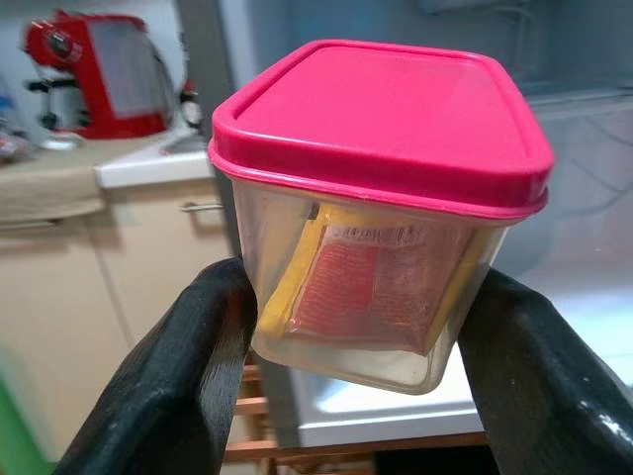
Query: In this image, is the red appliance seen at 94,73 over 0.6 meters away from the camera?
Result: yes
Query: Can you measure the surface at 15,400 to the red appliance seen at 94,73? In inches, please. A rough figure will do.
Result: It's about 30 inches.
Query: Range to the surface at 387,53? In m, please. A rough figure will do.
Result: 0.13 meters, roughly.
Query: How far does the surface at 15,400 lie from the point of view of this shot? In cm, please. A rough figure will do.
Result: Its depth is about 91 centimeters.
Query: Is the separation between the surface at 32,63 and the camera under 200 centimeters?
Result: yes
